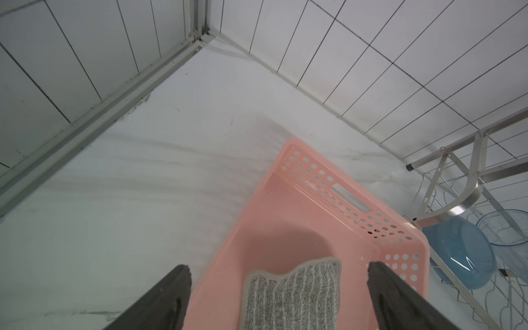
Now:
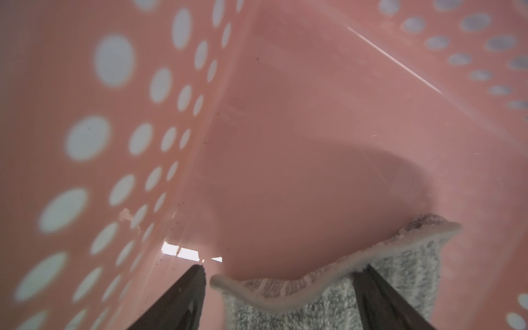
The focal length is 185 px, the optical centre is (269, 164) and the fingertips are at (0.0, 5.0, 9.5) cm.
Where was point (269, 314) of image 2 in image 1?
[269, 279]
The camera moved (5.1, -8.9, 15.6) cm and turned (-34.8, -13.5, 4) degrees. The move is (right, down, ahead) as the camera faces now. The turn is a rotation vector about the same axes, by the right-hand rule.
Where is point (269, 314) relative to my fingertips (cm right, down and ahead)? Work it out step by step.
Match in image 1: (269, 279)
Lens distortion: small
Corrected for the turn = (269, 279) rotated by (34.8, 13.5, -4) degrees = (315, 154)
Parallax in y = 154 - 314 = -160 px
Pixels from centre = 154 - 164 = -10 px
Depth = (focal length × move down - pixels from centre × move ahead) / parallax = (185 × (-8.9) - (-10) × 15.6) / (-160) = (-1646.5 - (-156)) / (-160) = -1490.5 / (-160) = 9.3 cm
Right of the camera ≈ 0.0 cm
Down from the camera ≈ 7.1 cm
From the fingertips = (right, down, depth) - fingertips = (0.0, 7.1, 9.3) - (0.0, 5.0, 9.5) = (0.0, 2.1, -0.2) cm
Between the fingers? maybe
